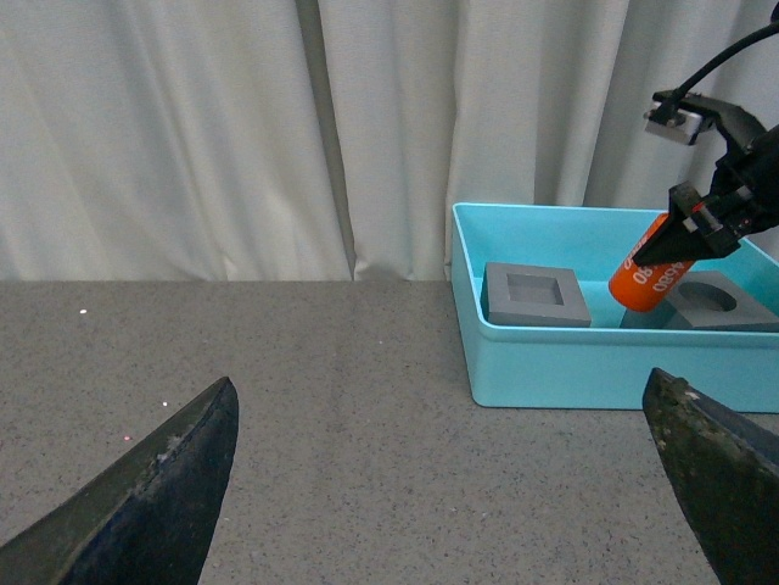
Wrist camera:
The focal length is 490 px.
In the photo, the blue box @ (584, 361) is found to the right of the gripper.
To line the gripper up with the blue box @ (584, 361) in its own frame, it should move 15.5cm to the right and 18.1cm down.
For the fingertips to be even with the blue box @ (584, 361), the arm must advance 24.7cm.
